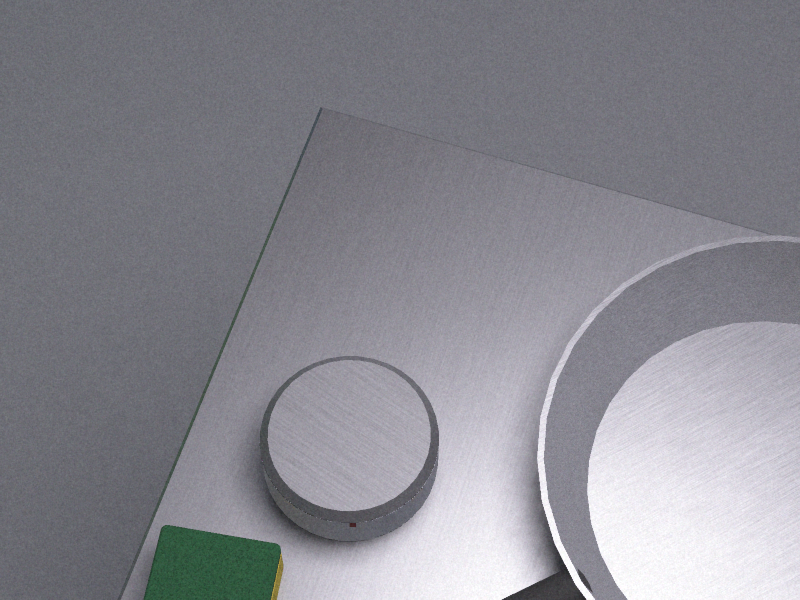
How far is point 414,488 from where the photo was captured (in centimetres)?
85.6

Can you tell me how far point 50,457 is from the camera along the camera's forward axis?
5.117ft

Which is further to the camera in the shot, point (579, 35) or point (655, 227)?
point (579, 35)

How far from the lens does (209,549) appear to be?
33.32 inches

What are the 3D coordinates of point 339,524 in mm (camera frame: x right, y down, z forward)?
(-28, 104, 853)

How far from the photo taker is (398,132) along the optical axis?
38.66 inches

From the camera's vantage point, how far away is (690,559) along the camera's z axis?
0.87 meters

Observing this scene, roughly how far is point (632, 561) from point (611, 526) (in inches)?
0.77

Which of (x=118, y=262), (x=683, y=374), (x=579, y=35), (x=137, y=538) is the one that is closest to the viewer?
(x=683, y=374)

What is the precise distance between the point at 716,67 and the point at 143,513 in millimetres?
682

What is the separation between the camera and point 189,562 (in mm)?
844

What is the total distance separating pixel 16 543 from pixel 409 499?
29.60 inches

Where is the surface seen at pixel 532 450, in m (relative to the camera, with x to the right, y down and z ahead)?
(0.065, 0.074, 0.900)

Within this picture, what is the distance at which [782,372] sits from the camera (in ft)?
3.00

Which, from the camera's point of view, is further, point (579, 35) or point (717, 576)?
point (579, 35)

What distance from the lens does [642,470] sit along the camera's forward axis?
0.89 meters

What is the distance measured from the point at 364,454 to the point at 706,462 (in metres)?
0.17

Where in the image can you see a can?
(349, 448)
